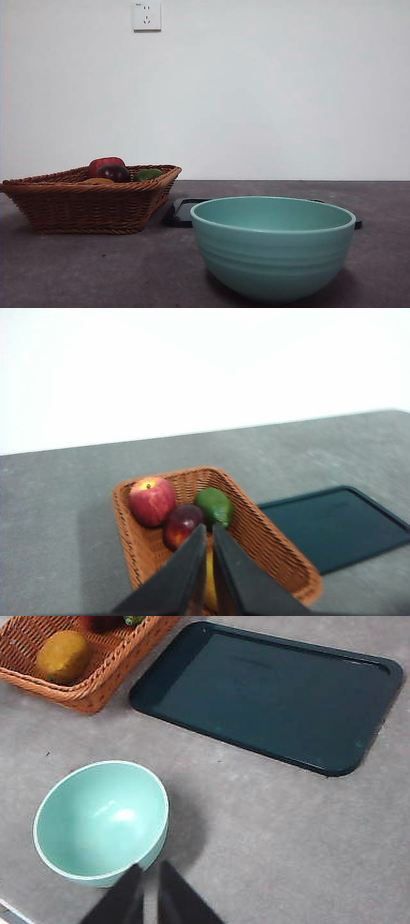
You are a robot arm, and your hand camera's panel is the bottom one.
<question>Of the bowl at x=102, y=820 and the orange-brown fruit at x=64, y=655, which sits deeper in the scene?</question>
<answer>The orange-brown fruit.</answer>
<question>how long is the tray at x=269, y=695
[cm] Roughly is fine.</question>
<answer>Around 27 cm.</answer>
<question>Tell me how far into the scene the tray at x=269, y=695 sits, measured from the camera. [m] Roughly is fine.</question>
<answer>Around 0.53 m.</answer>
